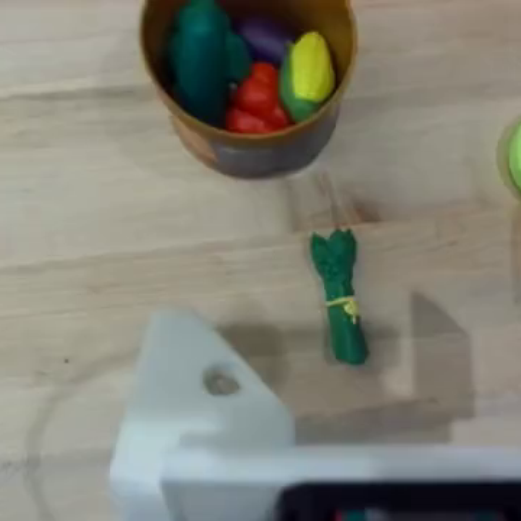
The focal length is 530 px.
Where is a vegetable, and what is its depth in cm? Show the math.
Position in the image: (337, 295)
Opposite edges: (332, 232), (345, 362)
Span in the image = sqrt((345 - 332)^2 + (362 - 232)^2) = 131 px
Actual span: about 10.3 cm
Distance from the camera = focal length * actual span / span in the image = 530 * 10.3 / 131 = 41.7 cm
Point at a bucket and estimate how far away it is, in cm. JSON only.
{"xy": [248, 73], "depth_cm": 39.6}
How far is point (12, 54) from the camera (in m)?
0.483
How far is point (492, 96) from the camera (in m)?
0.492
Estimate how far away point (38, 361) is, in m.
0.394
